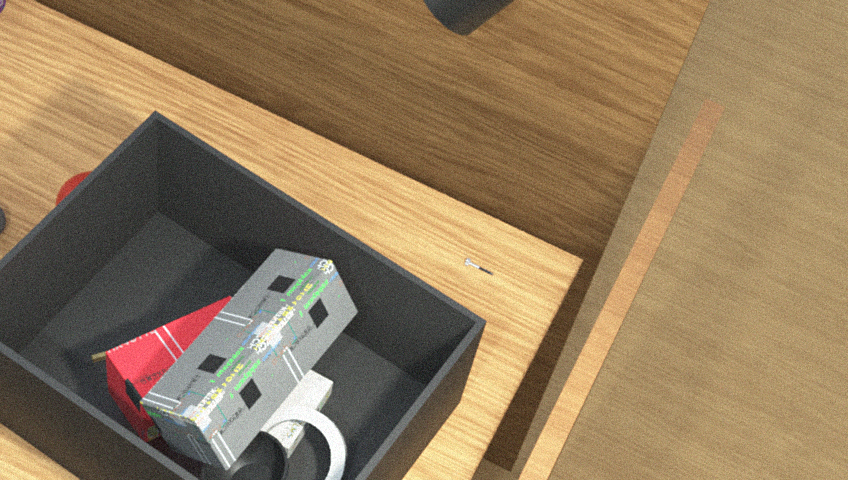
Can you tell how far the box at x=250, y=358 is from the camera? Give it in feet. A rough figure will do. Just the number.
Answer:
5
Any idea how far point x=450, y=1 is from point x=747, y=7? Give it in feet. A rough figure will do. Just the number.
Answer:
6
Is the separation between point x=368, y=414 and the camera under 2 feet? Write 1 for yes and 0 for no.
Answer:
0
